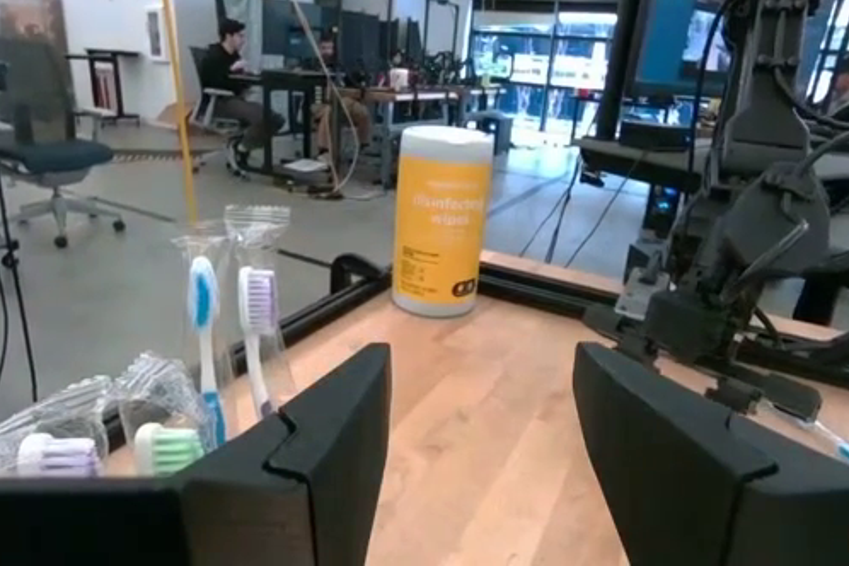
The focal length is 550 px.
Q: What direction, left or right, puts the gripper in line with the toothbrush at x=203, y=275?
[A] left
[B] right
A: [A] left
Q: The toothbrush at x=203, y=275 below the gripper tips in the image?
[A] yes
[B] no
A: [B] no
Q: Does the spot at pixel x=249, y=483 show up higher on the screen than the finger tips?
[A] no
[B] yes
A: [A] no
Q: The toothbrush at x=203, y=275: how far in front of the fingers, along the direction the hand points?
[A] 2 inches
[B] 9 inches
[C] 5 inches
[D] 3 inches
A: [C] 5 inches
